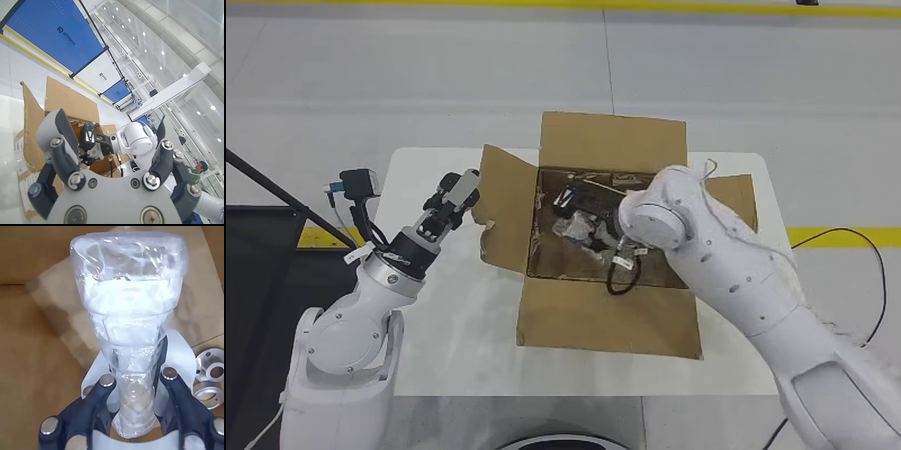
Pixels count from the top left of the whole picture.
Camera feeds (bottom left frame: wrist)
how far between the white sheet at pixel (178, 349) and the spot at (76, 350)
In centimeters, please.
Roughly 17.5 cm.
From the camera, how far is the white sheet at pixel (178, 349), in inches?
Somewhere near 3.8 in.
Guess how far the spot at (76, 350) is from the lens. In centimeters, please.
The camera is 24.5 cm from the spot at (76, 350).
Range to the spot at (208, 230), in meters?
The spot at (208, 230) sits about 0.152 m away.
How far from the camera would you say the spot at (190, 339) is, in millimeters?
Depth: 209 mm.
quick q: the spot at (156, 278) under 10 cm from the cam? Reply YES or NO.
YES
